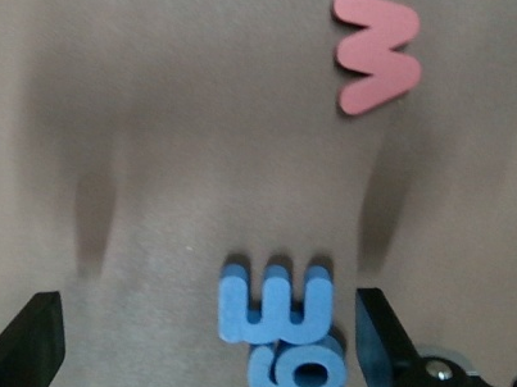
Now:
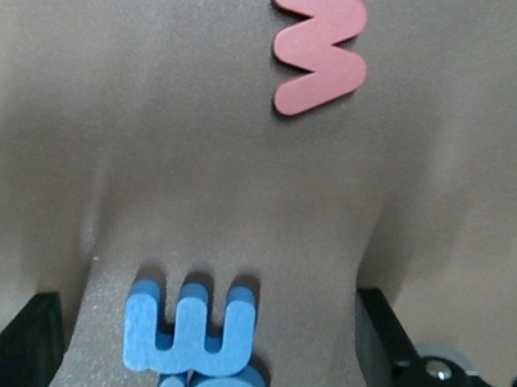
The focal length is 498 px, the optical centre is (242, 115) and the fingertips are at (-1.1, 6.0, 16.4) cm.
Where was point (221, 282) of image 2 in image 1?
[299, 263]
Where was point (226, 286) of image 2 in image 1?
[304, 266]
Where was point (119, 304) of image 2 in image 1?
[212, 286]
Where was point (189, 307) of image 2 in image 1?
[274, 286]
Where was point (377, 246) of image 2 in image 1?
[436, 224]
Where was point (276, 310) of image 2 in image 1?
[349, 285]
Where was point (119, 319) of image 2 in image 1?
[213, 300]
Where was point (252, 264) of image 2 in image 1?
[325, 246]
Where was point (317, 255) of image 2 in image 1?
[383, 235]
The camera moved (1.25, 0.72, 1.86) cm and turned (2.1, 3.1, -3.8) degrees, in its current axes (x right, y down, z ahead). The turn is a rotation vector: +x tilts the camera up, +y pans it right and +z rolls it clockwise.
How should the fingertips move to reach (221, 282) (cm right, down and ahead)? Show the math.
Same point in image 1: (299, 263)
Lens distortion: small
Corrected for the turn = (299, 263) rotated by (-2.1, -3.1, 3.8) degrees = (262, 285)
Parallax in x = 262 - 221 = 41 px
Pixels from centre = 262 - 242 = 20 px
Depth = (focal length · move right - pixels from centre · move ahead) / parallax = (498 · 1.25 - 20 · 1.86) / 41 = (622.5 - 37.2) / 41 = 585.3 / 41 = 14.3 cm
Right of the camera = (x - centre x) · depth / focal length = (221 - 242) · 14.3 / 498 = -0.6 cm
Down from the camera = (y - centre y) · depth / focal length = (282 - 115) · 14.3 / 498 = 4.8 cm
From the fingertips = (right, down, depth) - fingertips = (-0.6, 4.8, 14.3) - (-1.1, 6.0, 16.4) = (0.5, -1.2, -2.1) cm
Between the fingers? maybe
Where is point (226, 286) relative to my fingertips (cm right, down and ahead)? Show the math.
Same point in image 1: (304, 266)
Lens distortion: small
Corrected for the turn = (304, 266) rotated by (-2.1, -3.1, 3.8) degrees = (267, 288)
Parallax in x = 267 - 226 = 41 px
Pixels from centre = 267 - 242 = 25 px
Depth = (focal length · move right - pixels from centre · move ahead) / parallax = (498 · 1.25 - 25 · 1.86) / 41 = (622.5 - 46.5) / 41 = 576 / 41 = 14.0 cm
Right of the camera = (x - centre x) · depth / focal length = (226 - 242) · 14.0 / 498 = -0.4 cm
Down from the camera = (y - centre y) · depth / focal length = (286 - 115) · 14.0 / 498 = 4.8 cm
From the fingertips = (right, down, depth) - fingertips = (-0.4, 4.8, 14.0) - (-1.1, 6.0, 16.4) = (0.7, -1.2, -2.4) cm
Between the fingers? maybe
